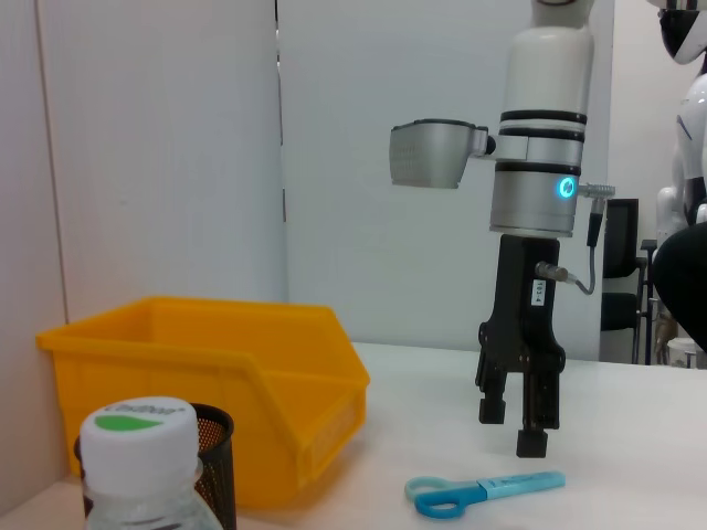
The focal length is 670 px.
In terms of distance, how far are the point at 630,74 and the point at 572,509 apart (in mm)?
2307

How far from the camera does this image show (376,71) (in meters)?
0.831

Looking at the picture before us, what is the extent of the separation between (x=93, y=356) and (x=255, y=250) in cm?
36.6

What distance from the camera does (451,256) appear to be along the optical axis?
839mm

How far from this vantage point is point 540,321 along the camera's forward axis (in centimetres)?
47.9

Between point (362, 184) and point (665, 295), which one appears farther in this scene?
point (665, 295)

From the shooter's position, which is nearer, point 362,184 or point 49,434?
point 49,434

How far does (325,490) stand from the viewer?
1.659 ft

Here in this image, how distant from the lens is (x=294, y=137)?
2.904 feet

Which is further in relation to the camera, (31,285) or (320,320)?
(320,320)

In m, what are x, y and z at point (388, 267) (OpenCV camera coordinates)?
(0.055, 0.000, 0.871)

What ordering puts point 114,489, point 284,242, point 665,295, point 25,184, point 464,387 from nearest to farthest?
point 114,489
point 25,184
point 464,387
point 284,242
point 665,295

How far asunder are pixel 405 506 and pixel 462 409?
0.187 meters

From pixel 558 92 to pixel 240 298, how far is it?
0.472 meters

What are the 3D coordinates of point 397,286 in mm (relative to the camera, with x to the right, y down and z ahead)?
(66, 25, 871)

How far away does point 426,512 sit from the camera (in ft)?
1.518

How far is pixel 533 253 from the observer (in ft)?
1.553

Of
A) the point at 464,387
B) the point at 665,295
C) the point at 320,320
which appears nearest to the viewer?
the point at 320,320

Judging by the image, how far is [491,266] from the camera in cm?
82.3

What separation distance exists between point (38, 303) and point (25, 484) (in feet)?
0.440

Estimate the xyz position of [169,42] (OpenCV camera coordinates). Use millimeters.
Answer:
(-170, -217, 653)

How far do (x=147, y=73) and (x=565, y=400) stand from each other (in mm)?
507

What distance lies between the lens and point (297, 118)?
87.8 cm
